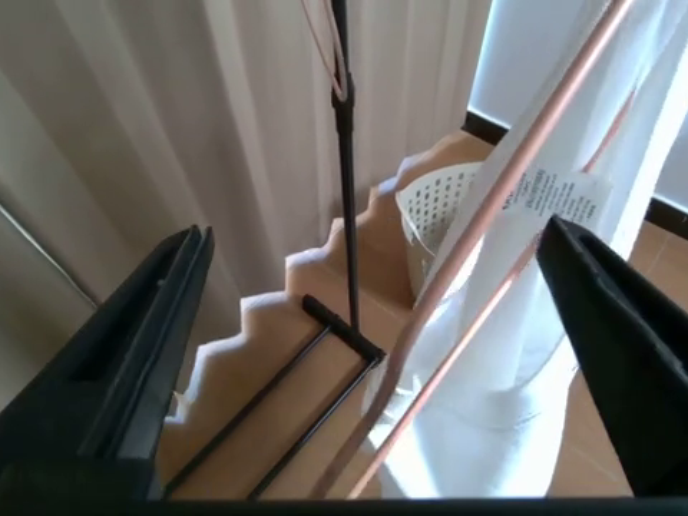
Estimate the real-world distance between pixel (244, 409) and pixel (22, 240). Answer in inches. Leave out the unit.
25.9
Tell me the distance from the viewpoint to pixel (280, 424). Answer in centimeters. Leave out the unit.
112.4
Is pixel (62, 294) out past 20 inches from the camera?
Yes.
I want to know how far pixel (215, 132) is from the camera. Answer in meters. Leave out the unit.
0.816
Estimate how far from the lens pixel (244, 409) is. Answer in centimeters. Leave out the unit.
114.0
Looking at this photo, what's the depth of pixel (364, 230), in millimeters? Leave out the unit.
1410
